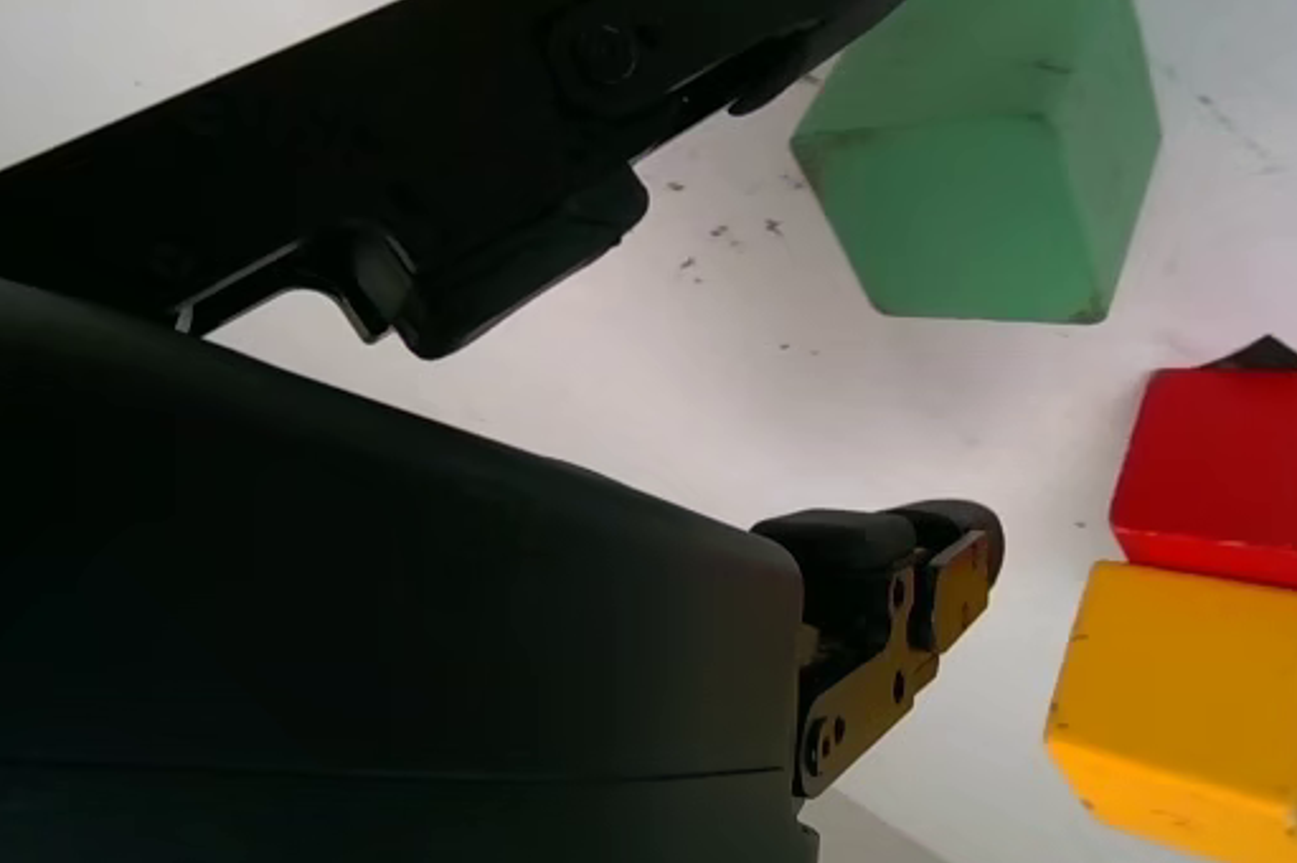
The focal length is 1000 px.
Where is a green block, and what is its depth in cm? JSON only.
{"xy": [986, 148], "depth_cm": 15.2}
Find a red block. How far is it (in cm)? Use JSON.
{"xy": [1255, 473], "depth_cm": 21.0}
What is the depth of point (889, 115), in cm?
16.0
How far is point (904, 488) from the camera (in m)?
0.371
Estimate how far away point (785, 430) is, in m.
0.381
